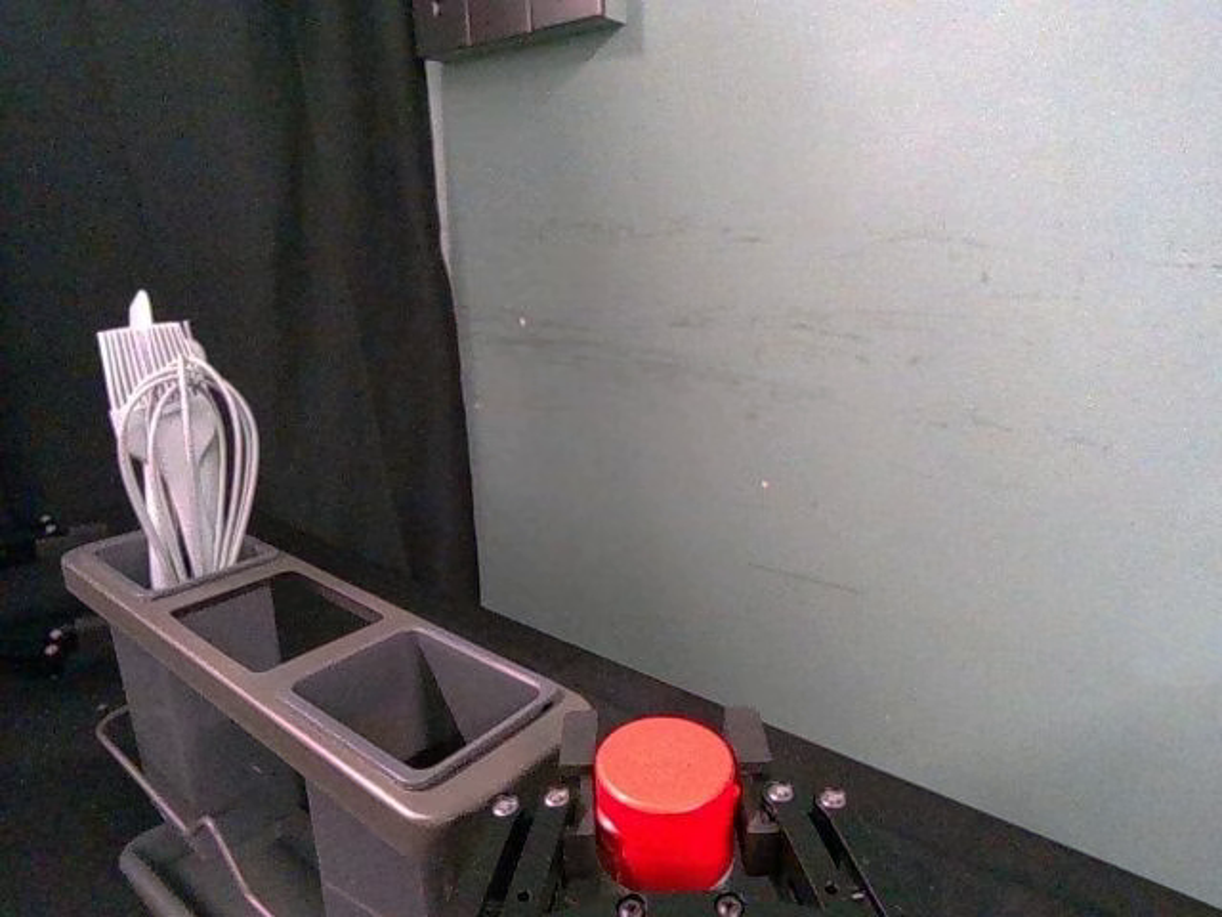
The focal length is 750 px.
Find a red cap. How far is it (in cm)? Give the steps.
Location: (663, 768)
Endpoints: (596, 803), (736, 803)
Size in the image = 736 - 596 = 140 px
Actual size ≈ 2.4 cm
Depth = focal length × actual size / size in the image = 750 × 2.4 / 140 = 12.9 cm
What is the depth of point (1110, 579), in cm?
59.9
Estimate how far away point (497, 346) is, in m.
0.95
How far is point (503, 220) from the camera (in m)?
0.90
